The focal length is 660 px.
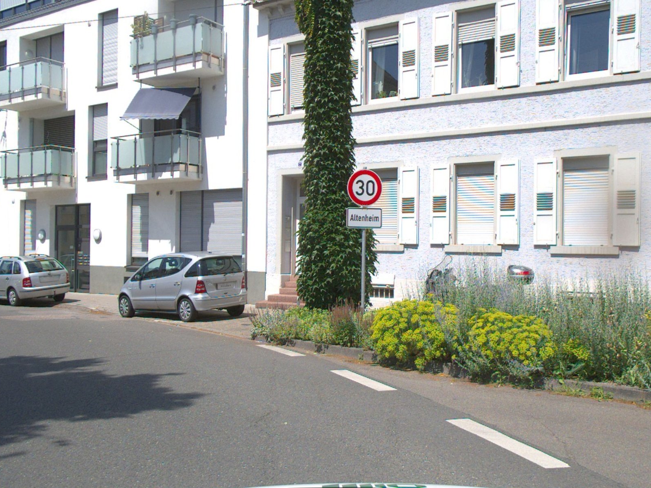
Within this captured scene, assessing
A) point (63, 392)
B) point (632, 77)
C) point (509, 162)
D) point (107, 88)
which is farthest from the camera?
point (107, 88)

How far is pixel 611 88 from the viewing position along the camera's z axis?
1408 centimetres

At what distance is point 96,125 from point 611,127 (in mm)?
17465

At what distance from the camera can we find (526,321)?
8.32 meters

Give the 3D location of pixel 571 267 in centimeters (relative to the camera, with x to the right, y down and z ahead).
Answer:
(548, 49, 1450)

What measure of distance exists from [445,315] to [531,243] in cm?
718

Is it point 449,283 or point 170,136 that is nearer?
point 449,283

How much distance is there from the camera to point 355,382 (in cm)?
793

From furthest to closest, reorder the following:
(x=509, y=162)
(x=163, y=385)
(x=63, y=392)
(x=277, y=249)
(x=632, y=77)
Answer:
(x=277, y=249) > (x=509, y=162) > (x=632, y=77) > (x=163, y=385) > (x=63, y=392)

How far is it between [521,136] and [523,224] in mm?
1967

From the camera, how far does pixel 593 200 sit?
1423 cm

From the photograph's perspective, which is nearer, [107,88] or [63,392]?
[63,392]

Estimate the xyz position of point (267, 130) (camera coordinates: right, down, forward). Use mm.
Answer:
(-1668, -3146, 19145)

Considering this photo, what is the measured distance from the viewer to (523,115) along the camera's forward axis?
1510cm

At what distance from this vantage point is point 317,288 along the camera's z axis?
12.0 m

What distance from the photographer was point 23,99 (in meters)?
24.2

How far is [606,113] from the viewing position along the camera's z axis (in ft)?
46.4

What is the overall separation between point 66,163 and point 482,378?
19675 mm

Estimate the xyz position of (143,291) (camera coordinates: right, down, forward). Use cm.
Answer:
(-460, 115, 1674)

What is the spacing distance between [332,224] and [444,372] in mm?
3911

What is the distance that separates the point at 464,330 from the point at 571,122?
795 cm

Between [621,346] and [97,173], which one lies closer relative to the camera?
[621,346]

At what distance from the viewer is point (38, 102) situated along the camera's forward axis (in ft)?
78.5
